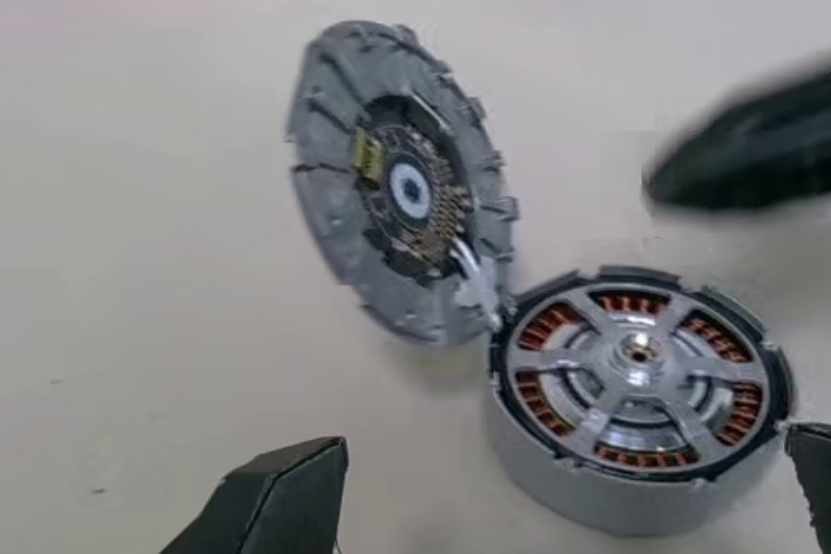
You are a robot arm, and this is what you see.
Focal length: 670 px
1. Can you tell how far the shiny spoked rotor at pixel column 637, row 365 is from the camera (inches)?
7.1 in.
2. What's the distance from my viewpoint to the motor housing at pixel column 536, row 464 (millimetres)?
165 mm.
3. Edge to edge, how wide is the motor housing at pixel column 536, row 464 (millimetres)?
79 mm.
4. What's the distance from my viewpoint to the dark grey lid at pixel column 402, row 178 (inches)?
6.8 in.
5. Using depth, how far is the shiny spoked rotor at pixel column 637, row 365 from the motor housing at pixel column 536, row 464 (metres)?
0.041 m.
